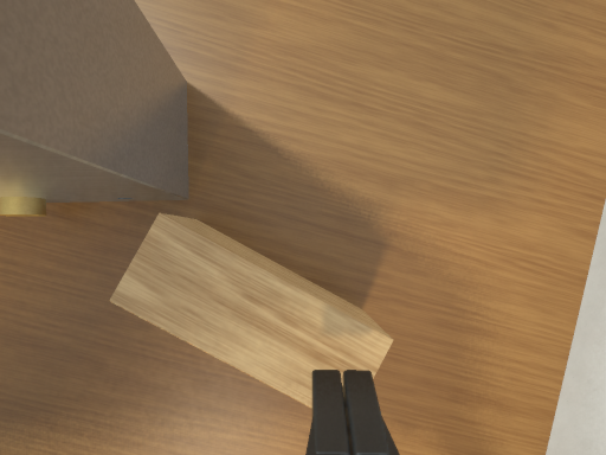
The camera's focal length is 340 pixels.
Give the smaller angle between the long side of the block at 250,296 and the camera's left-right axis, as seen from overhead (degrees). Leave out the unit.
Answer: 29
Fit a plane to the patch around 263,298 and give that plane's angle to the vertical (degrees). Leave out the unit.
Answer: 90
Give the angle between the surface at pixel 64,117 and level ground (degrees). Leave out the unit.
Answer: 90
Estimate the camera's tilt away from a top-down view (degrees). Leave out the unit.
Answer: 3
